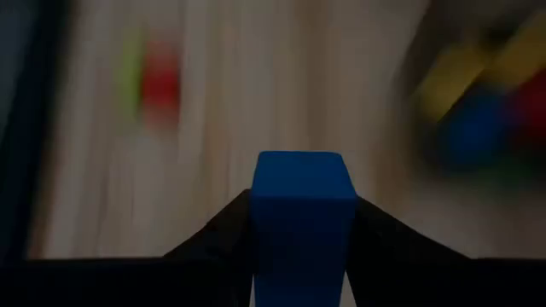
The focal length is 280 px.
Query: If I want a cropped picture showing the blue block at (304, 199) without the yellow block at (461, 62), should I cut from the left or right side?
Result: Right.
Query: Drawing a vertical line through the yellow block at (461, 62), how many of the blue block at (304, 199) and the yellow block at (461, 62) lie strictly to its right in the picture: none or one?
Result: None.
